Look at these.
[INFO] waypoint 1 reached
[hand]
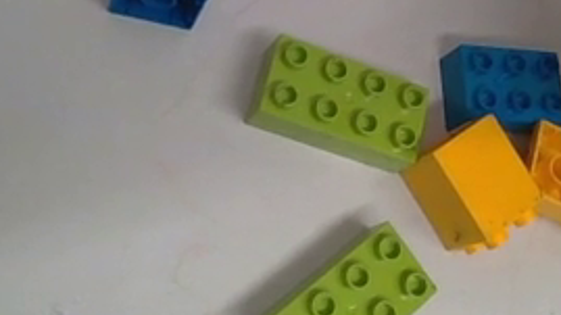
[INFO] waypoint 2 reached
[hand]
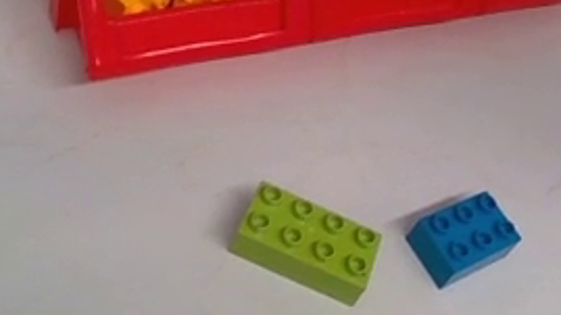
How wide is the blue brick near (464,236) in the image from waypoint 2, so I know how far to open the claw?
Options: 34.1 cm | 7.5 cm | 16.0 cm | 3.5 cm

3.5 cm

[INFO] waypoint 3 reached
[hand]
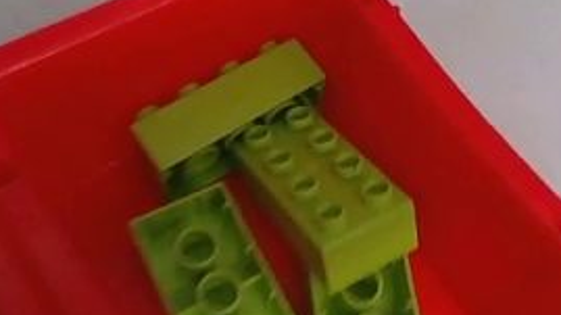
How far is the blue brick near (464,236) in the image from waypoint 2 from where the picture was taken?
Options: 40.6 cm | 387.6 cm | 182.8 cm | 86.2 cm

40.6 cm

